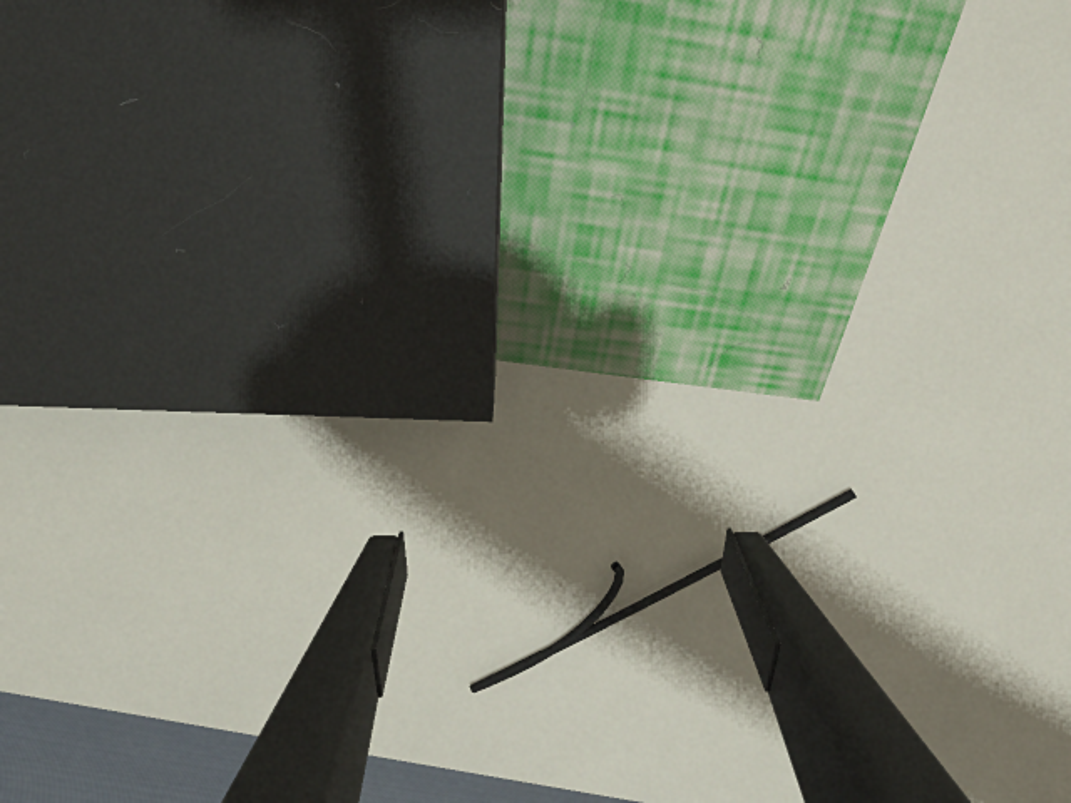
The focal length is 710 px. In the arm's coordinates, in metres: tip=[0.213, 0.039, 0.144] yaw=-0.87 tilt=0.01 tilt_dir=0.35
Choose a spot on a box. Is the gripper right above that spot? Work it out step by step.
Box: at (251, 206)
Spot straight below the gripper: (547, 366)
Error right in the picture ≈ -0.082 m
Error up in the picture ≈ 0.066 m
Picture right, in the arm's axes = (cos(yaw), sin(yaw)) = (cos(-0.87), sin(-0.87)) = (0.645, -0.764)
Picture up, in the arm's axes = (-sin(yaw), cos(yaw)) = (0.764, 0.645)
Move = error right × picture right + error up × picture up = -0.082 × (0.645, -0.764) + 0.066 × (0.764, 0.645) = (-0.002, 0.105) m
Target = tip + move = (0.213, 0.039) + (-0.002, 0.105) = (0.211, 0.144) m
Length of the move = √((-0.002)² + 0.105²) = 0.105 m
Lined up (within 0.02 m)? 0.105 ≥ 0.02, so no
